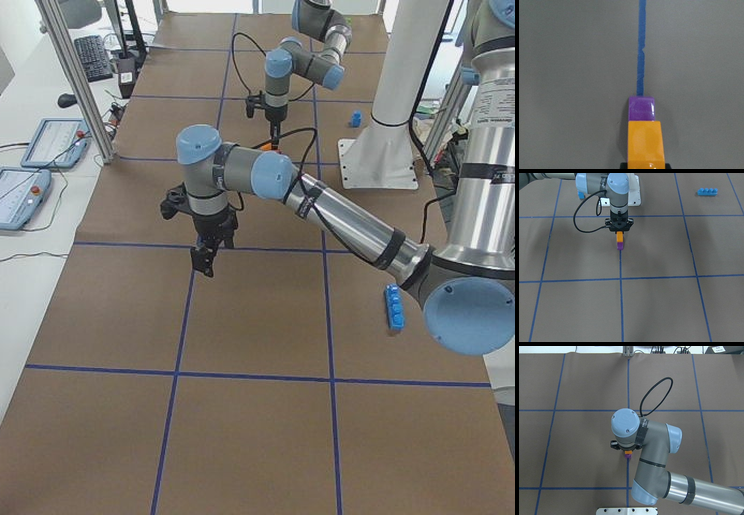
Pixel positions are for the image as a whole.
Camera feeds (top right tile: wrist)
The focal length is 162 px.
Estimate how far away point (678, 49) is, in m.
0.22
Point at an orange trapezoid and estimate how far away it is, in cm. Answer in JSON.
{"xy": [645, 144], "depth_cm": 15.1}
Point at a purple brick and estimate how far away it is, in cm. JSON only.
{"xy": [641, 108], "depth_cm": 19.7}
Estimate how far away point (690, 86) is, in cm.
22.4
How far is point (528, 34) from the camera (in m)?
0.22
